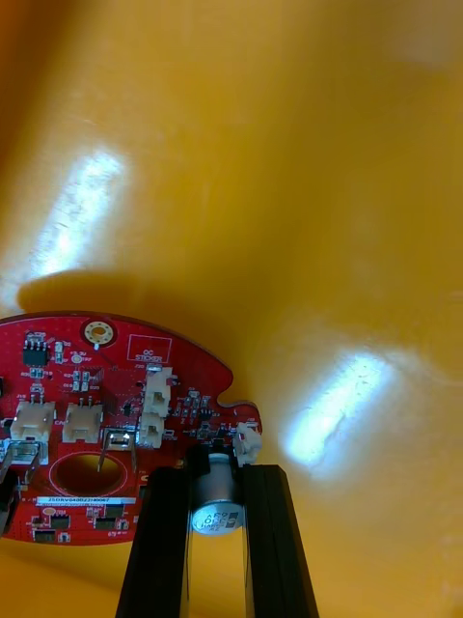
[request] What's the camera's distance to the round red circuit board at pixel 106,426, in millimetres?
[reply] 105 millimetres.
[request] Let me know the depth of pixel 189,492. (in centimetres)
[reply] 9.6 centimetres.
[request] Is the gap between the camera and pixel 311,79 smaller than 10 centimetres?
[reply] Yes.
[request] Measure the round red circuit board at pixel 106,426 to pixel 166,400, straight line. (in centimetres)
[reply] 2.1 centimetres.
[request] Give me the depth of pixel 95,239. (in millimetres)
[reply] 93 millimetres.
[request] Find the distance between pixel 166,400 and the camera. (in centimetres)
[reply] 9.8 centimetres.
